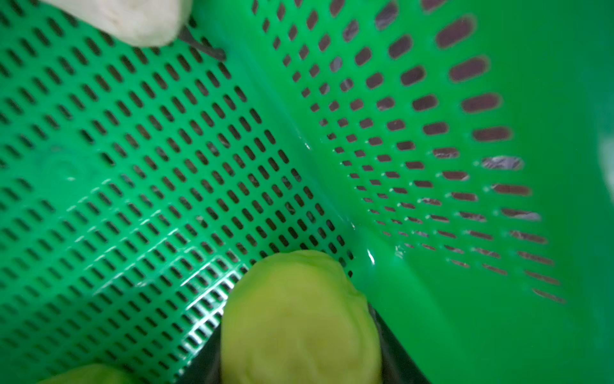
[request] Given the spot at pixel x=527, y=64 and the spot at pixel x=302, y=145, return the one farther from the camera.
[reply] The spot at pixel x=302, y=145 is further away.
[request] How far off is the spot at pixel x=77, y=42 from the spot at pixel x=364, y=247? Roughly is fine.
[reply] Around 164mm, point to point.
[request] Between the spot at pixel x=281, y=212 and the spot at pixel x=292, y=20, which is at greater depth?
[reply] The spot at pixel x=281, y=212 is the farther one.
